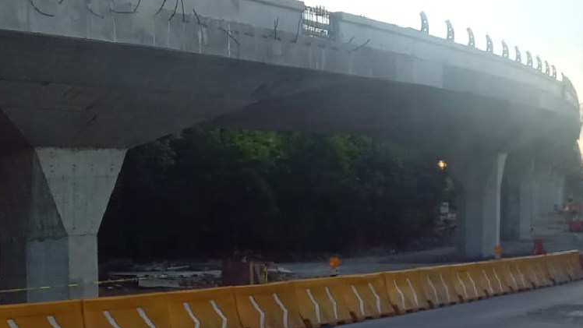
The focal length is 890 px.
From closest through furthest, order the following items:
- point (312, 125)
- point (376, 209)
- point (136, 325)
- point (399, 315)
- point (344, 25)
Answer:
1. point (136, 325)
2. point (399, 315)
3. point (344, 25)
4. point (312, 125)
5. point (376, 209)

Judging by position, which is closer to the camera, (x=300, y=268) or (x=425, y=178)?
(x=300, y=268)

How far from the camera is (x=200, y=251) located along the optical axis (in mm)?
51733

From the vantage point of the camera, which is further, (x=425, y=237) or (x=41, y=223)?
(x=425, y=237)

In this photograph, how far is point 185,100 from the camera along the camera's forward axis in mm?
22323

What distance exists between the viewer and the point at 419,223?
62.2m

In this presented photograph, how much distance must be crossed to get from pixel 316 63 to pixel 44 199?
7429 millimetres

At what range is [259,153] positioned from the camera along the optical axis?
51.7m

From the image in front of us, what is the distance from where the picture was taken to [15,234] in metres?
22.4

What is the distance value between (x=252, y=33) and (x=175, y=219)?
99.0 feet

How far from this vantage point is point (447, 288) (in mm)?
21703

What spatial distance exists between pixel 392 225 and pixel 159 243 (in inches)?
676

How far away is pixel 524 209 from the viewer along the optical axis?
63.3 meters

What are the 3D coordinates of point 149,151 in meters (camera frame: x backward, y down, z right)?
(-46.22, -0.64, -7.29)

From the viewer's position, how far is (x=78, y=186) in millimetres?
22111

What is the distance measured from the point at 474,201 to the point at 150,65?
27516mm

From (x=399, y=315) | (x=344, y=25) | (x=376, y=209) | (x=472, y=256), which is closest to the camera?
(x=399, y=315)

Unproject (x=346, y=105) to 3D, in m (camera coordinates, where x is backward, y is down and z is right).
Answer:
(-29.66, -1.95, 1.83)

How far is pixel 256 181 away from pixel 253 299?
112ft

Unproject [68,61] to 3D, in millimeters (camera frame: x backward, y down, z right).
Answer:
(-18878, -2129, -4635)

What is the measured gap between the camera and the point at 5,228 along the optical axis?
2276 centimetres

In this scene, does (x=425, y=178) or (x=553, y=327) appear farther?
(x=425, y=178)

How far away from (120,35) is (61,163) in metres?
4.87
